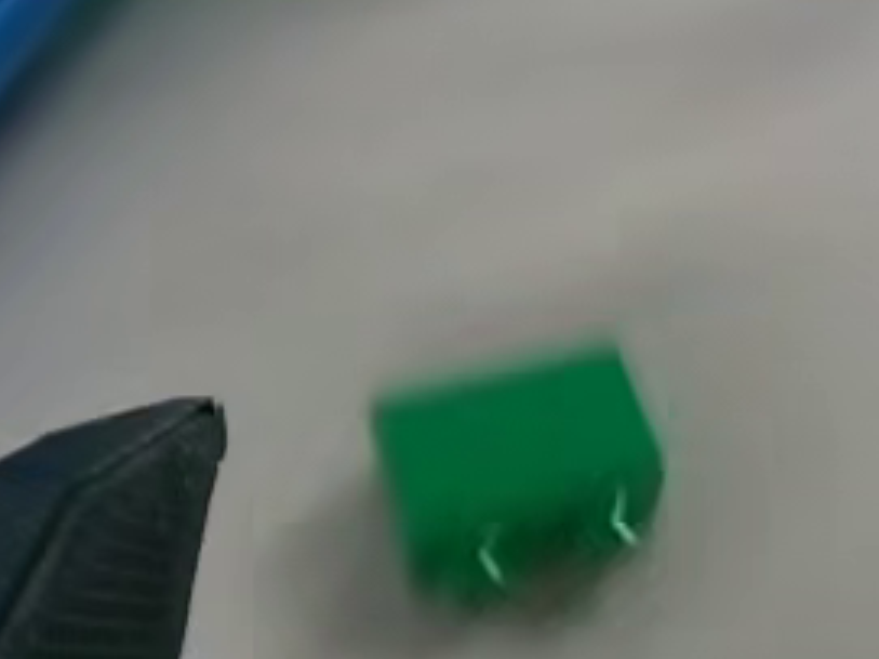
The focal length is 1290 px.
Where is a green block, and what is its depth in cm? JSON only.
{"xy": [520, 462], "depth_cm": 14.6}
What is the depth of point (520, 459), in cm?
14.6
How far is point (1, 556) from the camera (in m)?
0.069
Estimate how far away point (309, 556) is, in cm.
15.5
